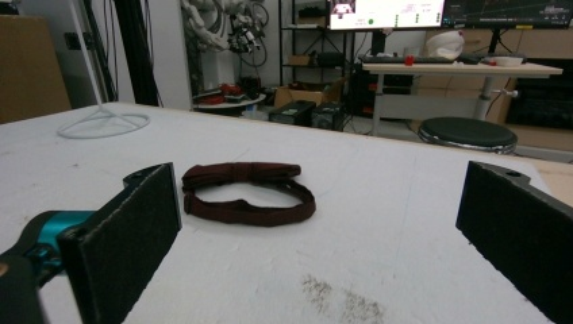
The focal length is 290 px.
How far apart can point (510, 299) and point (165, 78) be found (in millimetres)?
2558

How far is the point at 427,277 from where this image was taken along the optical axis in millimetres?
186

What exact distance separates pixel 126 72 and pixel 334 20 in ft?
3.744

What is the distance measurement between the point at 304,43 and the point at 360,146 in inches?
125.62

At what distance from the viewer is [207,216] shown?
0.794 ft

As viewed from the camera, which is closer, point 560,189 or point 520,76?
point 560,189

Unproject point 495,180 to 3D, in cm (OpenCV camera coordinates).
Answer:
(5.4, 0.5, 7.5)

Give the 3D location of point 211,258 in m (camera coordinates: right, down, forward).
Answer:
(-0.052, 0.068, 0.204)

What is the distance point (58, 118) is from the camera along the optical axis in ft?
1.823

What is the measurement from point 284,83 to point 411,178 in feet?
11.028

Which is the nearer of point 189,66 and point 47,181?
point 47,181

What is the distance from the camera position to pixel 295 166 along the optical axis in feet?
0.932

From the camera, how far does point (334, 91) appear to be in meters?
2.769

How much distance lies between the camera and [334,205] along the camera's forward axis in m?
0.263

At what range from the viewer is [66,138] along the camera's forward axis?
44.5 centimetres

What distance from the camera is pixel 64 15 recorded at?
71.64 inches

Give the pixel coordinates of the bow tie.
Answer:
[247, 191]

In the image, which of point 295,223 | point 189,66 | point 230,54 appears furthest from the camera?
point 230,54
